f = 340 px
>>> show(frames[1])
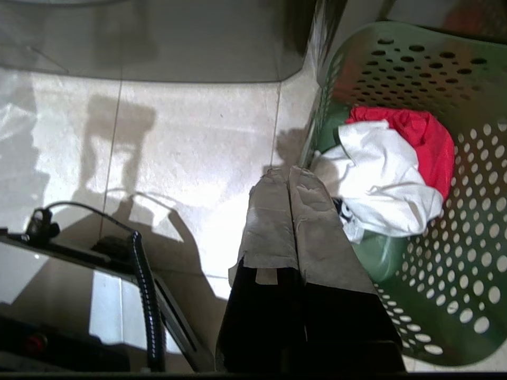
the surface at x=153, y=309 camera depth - 0.464 m
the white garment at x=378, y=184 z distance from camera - 0.584 m
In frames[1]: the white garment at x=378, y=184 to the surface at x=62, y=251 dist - 0.513 m
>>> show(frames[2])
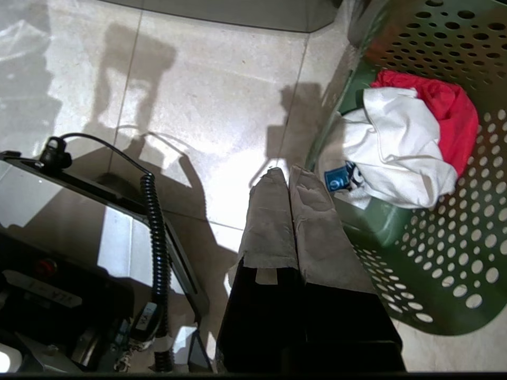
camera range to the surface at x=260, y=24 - 0.664 m
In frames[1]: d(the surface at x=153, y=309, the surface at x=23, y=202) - 0.491 m
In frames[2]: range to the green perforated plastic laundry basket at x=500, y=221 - 0.479 m
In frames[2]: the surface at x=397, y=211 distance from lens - 0.705 m
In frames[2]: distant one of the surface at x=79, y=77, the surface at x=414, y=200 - The surface at x=79, y=77
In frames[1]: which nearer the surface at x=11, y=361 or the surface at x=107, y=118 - The surface at x=11, y=361
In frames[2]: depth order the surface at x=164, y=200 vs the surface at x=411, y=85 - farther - The surface at x=164, y=200
